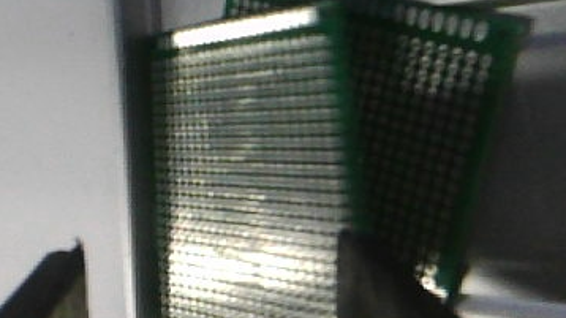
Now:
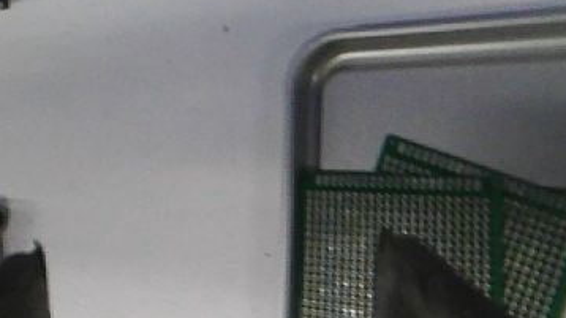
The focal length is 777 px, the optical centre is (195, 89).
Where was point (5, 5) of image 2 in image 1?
out of view
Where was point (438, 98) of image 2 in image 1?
out of view
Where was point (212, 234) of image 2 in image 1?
[58, 133]
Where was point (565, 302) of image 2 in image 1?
[481, 177]
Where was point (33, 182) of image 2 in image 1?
out of view
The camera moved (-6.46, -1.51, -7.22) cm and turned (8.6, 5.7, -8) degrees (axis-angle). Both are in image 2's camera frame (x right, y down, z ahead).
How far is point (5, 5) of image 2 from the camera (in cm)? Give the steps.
Same point in image 1: out of view, so can't triangulate
Depth by eye ≈ 34.3 cm
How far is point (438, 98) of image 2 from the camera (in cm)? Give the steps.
Same point in image 1: out of view, so can't triangulate
Depth by eye ≈ 23.2 cm
